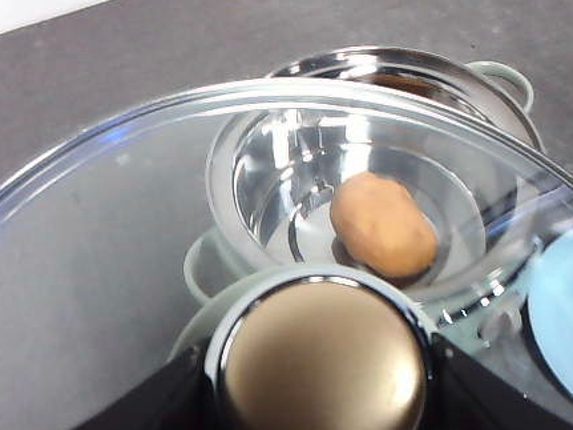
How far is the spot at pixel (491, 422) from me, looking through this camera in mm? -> 89 millimetres
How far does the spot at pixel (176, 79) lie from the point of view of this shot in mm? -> 698 millimetres
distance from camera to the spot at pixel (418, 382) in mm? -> 106 millimetres
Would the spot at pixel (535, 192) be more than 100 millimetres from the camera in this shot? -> Yes
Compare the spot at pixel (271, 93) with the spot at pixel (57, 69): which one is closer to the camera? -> The spot at pixel (271, 93)
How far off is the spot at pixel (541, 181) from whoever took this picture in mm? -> 177 millimetres
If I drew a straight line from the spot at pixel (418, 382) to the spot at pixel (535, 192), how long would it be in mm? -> 100 millimetres
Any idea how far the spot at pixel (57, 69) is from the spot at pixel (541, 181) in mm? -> 665 millimetres
